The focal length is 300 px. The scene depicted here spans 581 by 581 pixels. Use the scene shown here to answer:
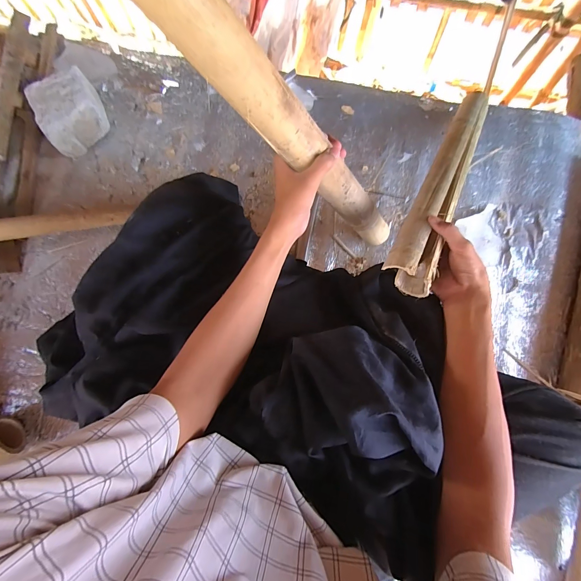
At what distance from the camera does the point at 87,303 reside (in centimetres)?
42.5

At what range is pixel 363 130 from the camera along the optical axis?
671 millimetres

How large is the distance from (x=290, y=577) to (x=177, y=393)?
206mm

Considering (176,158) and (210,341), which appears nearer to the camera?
(210,341)

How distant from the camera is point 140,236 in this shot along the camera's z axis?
457 mm

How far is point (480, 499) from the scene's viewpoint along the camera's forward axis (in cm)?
32.1

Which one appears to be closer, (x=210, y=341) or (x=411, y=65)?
(x=210, y=341)

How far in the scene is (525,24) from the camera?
1009 mm

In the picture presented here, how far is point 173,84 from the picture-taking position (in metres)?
0.691

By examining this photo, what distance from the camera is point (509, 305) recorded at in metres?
0.583

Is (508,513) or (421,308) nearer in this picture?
(508,513)

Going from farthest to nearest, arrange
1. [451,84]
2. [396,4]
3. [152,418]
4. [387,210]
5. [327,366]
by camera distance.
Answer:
[451,84] > [396,4] > [387,210] > [327,366] > [152,418]

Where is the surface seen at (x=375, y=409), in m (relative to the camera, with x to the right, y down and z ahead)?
(0.088, 0.124, 0.313)

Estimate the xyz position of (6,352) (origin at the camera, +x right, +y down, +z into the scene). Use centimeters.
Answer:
(-51.4, 11.2, 54.3)

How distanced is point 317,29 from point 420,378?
4.033ft

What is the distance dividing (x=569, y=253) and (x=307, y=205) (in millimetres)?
573

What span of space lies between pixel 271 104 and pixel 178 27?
0.100 meters

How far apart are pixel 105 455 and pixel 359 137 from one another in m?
0.705

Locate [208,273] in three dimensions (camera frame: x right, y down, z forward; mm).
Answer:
(-125, -25, 456)

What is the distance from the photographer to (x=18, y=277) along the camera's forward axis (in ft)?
1.910

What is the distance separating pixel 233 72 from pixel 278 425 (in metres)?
0.370

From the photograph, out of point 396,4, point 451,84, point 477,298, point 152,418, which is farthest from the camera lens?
point 451,84

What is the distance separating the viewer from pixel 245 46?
26.8cm
